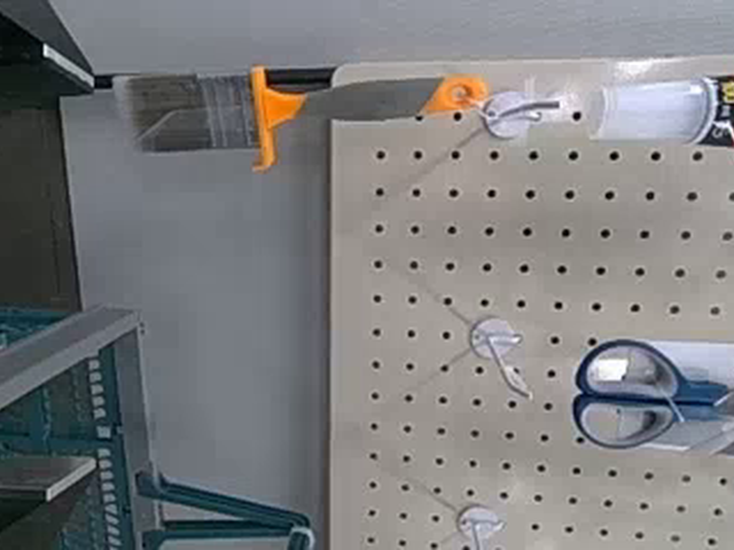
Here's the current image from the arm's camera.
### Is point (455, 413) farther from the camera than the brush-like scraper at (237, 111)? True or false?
true

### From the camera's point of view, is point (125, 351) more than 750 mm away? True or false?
false

